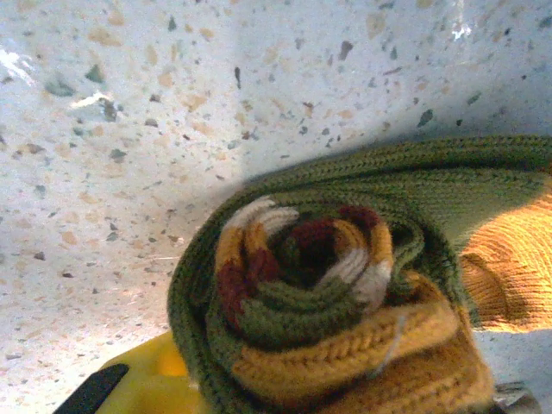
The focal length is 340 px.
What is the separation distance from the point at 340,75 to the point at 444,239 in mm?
45

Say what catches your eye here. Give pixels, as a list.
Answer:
- roll (310, 276)

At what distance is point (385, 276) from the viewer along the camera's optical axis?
62mm

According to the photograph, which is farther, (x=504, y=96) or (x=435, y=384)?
(x=504, y=96)

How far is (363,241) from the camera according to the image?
0.07 meters

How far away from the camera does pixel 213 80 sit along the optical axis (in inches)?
2.38

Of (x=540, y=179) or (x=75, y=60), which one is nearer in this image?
(x=75, y=60)

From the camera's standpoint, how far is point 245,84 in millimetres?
62

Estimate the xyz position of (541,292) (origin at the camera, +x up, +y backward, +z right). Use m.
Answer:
(-0.025, -0.097, 0.077)

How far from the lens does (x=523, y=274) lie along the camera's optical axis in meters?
0.10

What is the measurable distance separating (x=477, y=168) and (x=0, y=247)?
0.11 m

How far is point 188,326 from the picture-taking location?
70 mm

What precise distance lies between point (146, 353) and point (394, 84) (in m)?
0.08

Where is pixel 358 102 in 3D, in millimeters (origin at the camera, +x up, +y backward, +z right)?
(22, -70, 17)

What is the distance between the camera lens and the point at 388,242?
0.07m

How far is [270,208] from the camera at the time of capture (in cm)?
7.3
